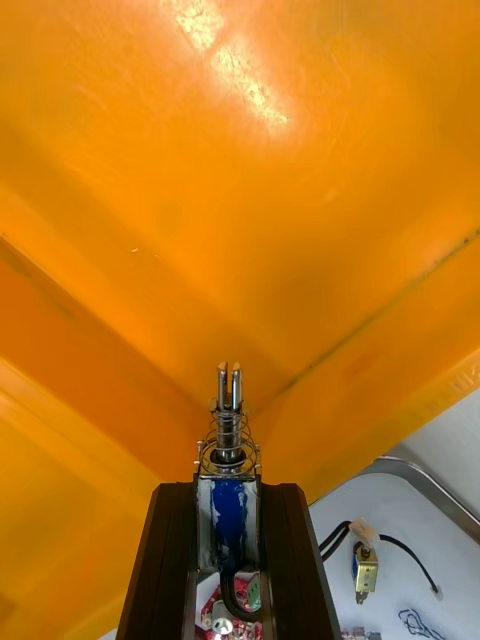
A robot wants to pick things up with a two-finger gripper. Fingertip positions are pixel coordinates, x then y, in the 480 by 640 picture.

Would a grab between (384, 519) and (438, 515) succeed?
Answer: No

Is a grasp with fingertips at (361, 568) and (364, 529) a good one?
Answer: No

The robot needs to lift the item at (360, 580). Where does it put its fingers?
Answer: [[335, 558], [388, 559]]

